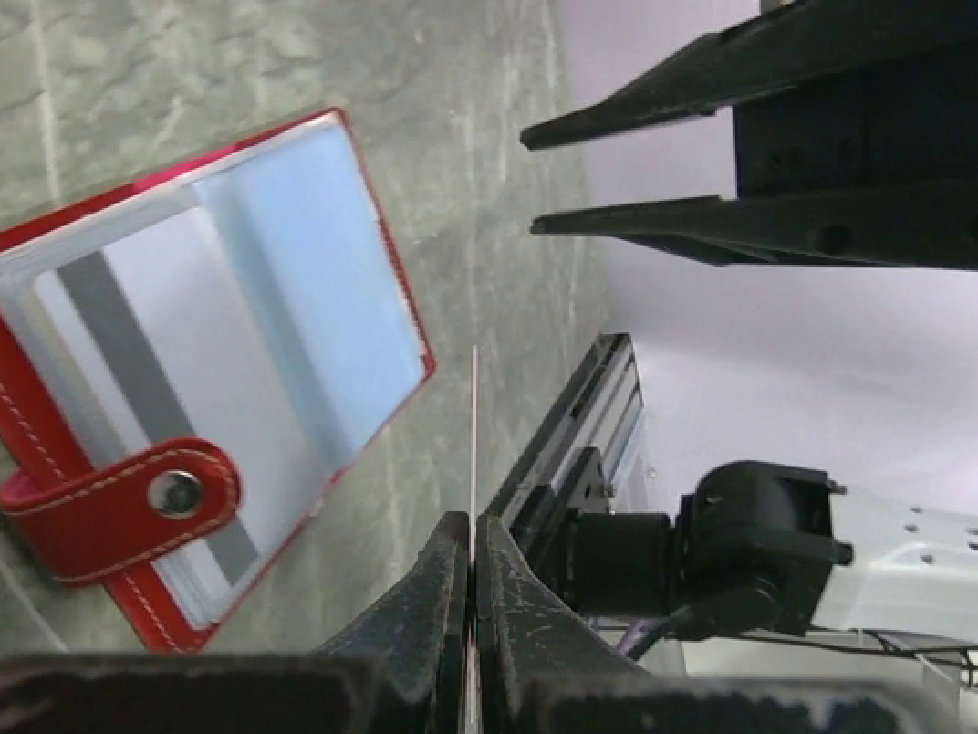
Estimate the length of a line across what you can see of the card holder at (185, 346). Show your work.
Actual size ≈ 10.2 cm
Edges: (120, 188), (265, 569)
Size in the image = √((265 - 120)² + (569 - 188)²) = 408 px
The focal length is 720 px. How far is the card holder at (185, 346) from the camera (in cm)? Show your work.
Distance = focal length · actual size / size in the image = 720 · 10.2 / 408 = 18.0 cm
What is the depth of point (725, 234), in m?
0.19
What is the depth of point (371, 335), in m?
0.25
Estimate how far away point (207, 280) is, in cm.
18.0
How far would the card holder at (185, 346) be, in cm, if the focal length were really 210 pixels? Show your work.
Distance = focal length · actual size / size in the image = 210 · 10.2 / 408 = 5.2 cm
